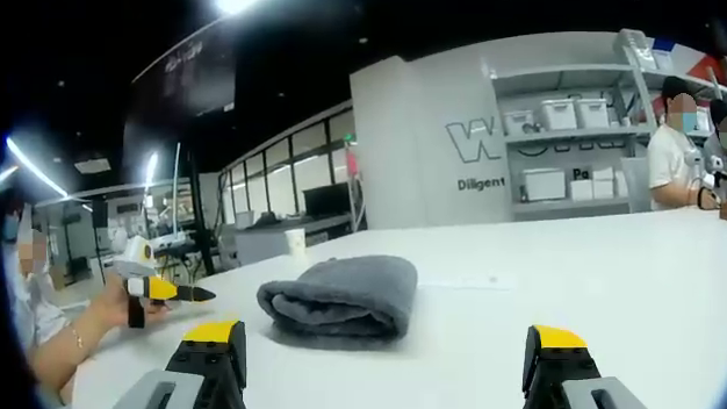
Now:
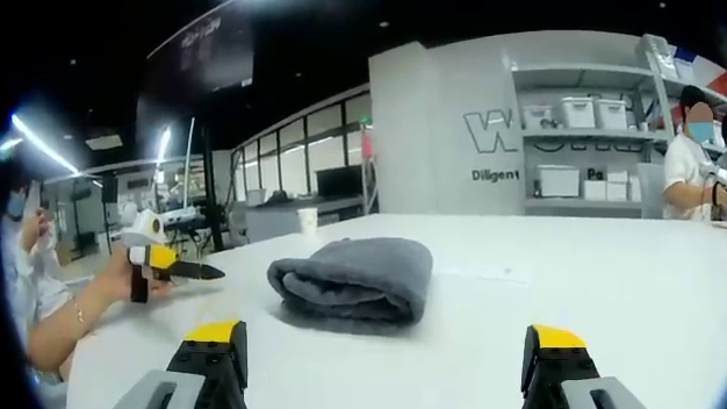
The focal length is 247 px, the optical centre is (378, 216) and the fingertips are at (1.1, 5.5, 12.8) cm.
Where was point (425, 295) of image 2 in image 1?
[409, 310]
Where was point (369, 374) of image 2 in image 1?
[359, 388]
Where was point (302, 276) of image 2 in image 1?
[291, 298]
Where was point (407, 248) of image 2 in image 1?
[390, 264]
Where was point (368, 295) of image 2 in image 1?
[354, 313]
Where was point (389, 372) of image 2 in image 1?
[378, 385]
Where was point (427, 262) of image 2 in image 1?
[412, 276]
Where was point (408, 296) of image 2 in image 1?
[391, 312]
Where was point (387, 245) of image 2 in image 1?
[371, 263]
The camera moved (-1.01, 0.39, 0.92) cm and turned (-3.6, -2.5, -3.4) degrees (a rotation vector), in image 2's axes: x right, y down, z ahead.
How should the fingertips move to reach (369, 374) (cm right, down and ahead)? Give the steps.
Match in image 1: (359, 388)
Lens distortion: too large to triangulate
Depth ≈ 17.9 cm
Right of the camera ≈ -0.8 cm
Down from the camera ≈ 13.5 cm
From the fingertips = (right, down, depth) - fingertips = (-0.8, 13.5, 17.9) - (1.1, 5.5, 12.8) = (-1.9, 8.0, 5.1) cm
Between the fingers? no
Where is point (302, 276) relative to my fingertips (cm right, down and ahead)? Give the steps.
Match in image 1: (291, 298)
Lens distortion: small
With the camera's turn undone = (291, 298) rotated by (3.6, 2.5, 3.4) degrees = (300, 275)
Parallax in x = 300 - 302 = -2 px, too small to triangulate
Depth ≈ 26.8 cm
Right of the camera ≈ -8.7 cm
Down from the camera ≈ 7.0 cm
From the fingertips = (right, down, depth) - fingertips = (-8.7, 7.0, 26.8) - (1.1, 5.5, 12.8) = (-9.8, 1.5, 14.0) cm
Between the fingers? no
